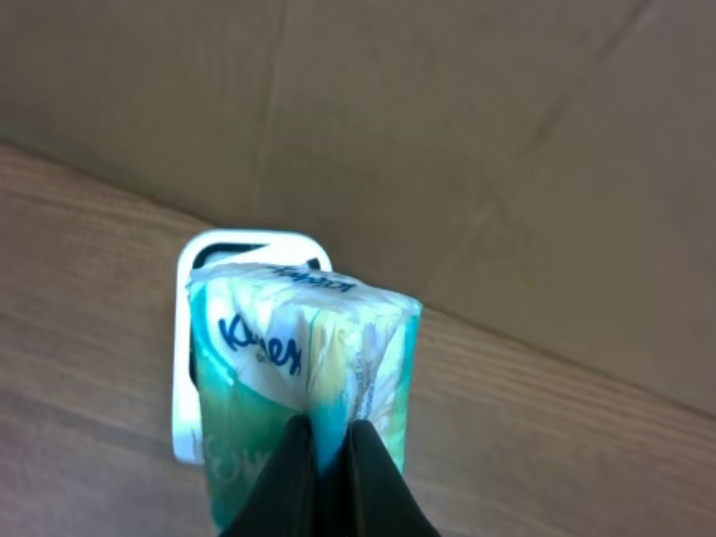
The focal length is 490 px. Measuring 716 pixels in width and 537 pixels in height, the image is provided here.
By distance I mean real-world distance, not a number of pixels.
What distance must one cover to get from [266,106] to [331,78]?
5.0cm

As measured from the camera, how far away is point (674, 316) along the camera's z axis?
0.33 m

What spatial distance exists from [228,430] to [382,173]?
22.4cm

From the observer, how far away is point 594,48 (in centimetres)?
21.0

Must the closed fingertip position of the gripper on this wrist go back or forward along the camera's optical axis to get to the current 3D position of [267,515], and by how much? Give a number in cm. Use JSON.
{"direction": "back", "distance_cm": 3.5}

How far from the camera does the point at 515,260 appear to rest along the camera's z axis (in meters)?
0.33

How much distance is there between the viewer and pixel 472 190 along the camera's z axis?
290 mm

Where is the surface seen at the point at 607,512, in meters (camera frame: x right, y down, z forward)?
(0.177, 0.173, 0.344)

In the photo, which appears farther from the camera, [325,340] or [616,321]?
[616,321]

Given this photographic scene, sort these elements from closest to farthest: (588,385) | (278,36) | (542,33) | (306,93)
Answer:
(542,33) < (278,36) < (306,93) < (588,385)

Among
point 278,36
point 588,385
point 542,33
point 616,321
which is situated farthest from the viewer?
point 588,385

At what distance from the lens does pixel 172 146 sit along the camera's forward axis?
0.34 m

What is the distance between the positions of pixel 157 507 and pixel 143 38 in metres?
0.27

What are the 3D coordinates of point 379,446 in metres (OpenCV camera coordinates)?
(0.003, 0.029, 0.079)

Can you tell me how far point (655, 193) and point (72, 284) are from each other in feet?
1.20

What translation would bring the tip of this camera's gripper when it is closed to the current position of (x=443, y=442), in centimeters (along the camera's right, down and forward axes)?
(6.2, 8.7, 24.5)

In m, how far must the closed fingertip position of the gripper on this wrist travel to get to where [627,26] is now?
0.20

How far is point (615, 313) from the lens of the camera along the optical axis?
1.118 feet

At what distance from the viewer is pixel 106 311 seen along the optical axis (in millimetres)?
325

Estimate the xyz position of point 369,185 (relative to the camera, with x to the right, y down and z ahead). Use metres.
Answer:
(0.007, -0.053, 0.313)

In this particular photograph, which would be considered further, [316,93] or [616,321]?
[616,321]

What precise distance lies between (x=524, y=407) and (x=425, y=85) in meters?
0.25

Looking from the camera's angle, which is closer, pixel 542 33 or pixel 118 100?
pixel 542 33

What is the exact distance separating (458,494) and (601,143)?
234mm

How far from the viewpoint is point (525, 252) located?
0.32 m

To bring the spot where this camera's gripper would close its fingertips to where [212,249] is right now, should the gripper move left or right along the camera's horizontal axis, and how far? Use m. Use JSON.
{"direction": "left", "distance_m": 0.080}

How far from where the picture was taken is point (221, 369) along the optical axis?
3.94 inches
